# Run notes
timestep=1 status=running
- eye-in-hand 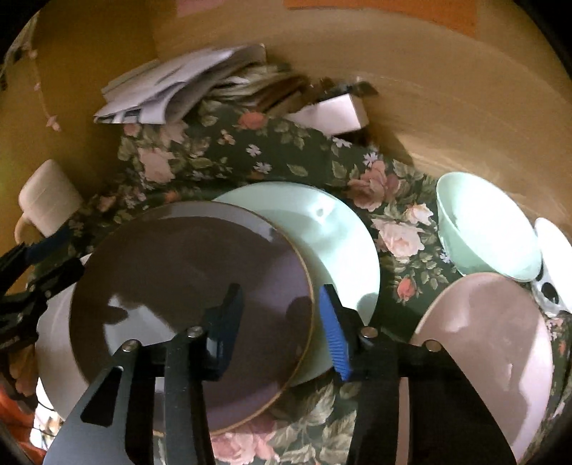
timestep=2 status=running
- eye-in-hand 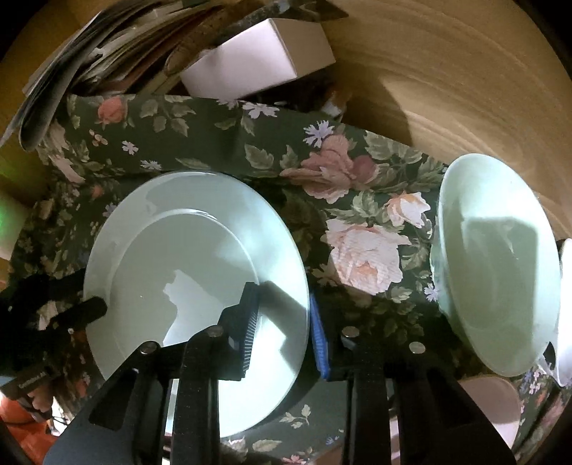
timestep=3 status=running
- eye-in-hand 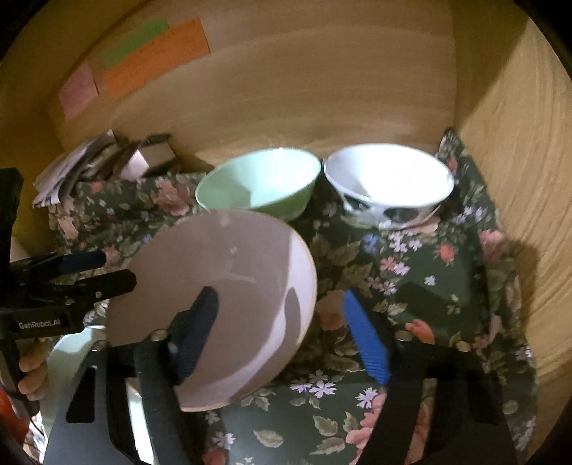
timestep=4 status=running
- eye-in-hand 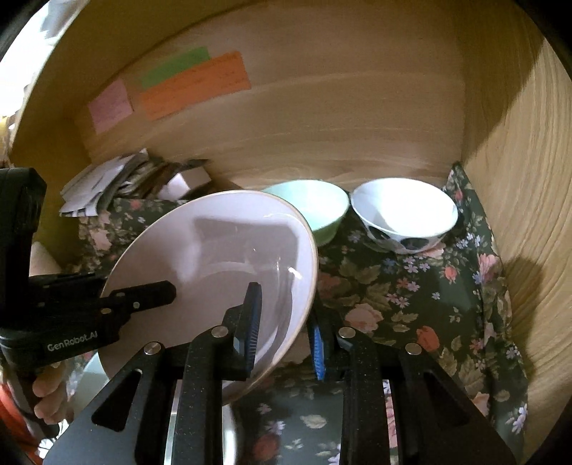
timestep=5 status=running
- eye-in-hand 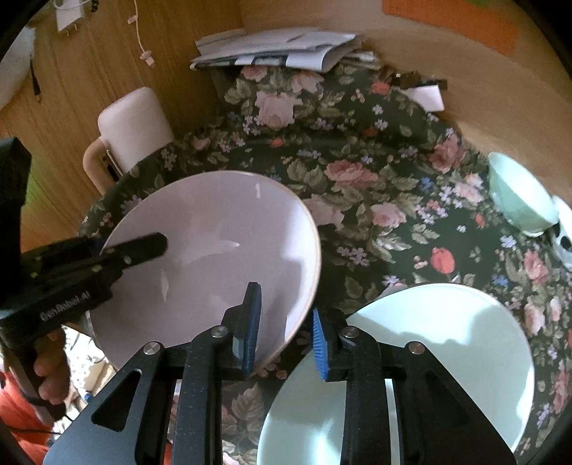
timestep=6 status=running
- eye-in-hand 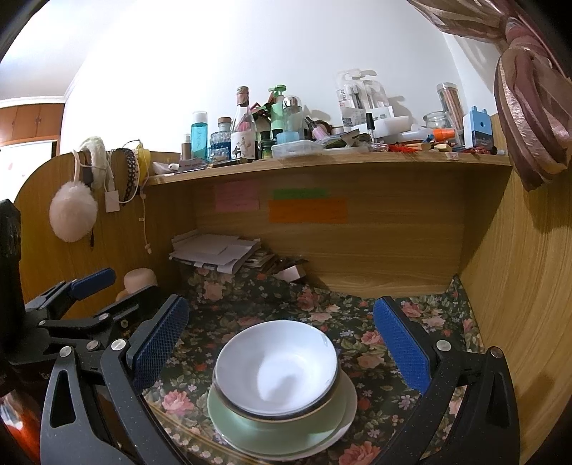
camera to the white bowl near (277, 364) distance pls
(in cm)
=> about 27.3 centimetres
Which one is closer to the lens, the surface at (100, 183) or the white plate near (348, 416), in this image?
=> the white plate near (348, 416)
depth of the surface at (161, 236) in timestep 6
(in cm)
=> about 54.7 centimetres
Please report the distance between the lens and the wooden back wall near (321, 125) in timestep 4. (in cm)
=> about 28.2 centimetres
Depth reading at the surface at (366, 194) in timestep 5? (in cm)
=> about 21.4 centimetres
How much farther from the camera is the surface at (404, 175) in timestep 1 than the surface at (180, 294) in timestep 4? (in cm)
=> 2.8 centimetres
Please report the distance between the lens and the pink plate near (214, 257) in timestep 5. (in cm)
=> about 17.1 centimetres
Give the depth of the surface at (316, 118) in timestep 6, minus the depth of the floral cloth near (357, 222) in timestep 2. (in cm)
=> 36.8 centimetres
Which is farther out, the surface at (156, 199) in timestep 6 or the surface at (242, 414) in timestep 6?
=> the surface at (156, 199) in timestep 6
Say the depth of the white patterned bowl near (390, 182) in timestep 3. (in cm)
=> about 25.1 centimetres
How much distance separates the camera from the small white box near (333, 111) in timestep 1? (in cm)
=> about 16.8 centimetres
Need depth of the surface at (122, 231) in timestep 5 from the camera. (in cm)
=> about 14.6 centimetres
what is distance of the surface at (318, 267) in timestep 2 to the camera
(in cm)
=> about 12.7 centimetres
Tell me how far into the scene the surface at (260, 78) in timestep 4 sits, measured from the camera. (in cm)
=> about 24.9 centimetres
